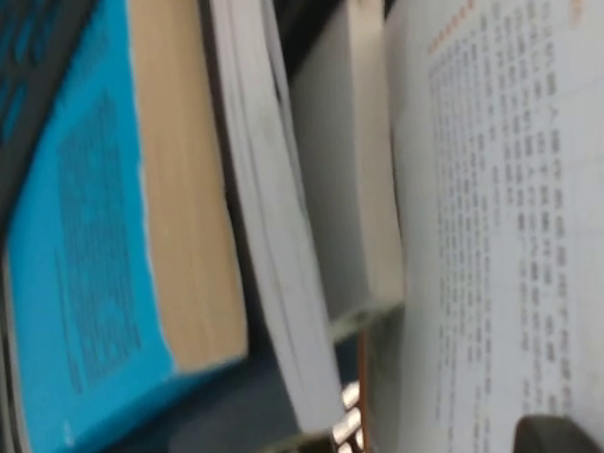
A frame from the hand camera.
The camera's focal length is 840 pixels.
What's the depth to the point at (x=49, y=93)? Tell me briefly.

Looks like 248 millimetres.

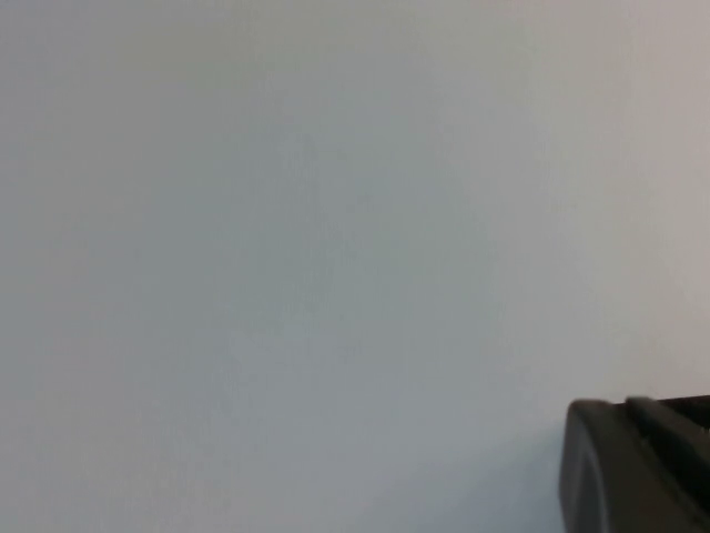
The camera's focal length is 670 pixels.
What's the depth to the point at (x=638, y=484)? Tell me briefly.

Looks like 82 millimetres.

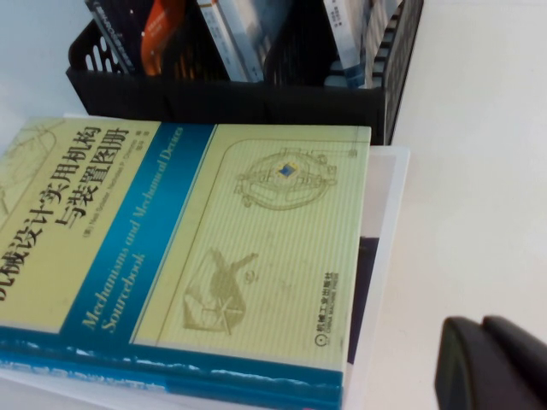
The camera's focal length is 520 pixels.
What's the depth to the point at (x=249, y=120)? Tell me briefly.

Looks like 380 millimetres.

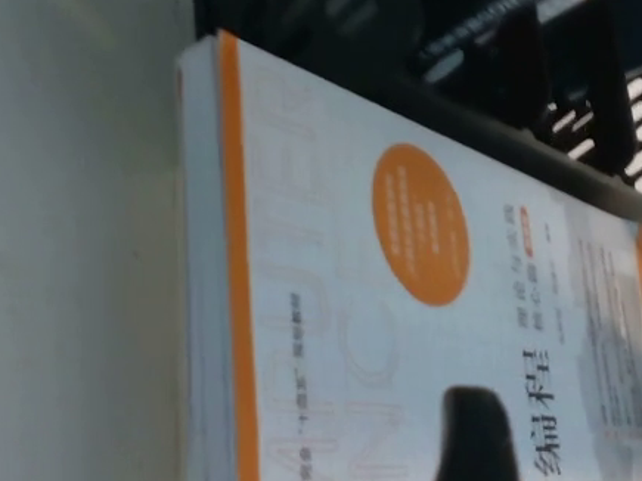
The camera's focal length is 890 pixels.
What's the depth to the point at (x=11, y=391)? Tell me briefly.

Looks like 260 millimetres.

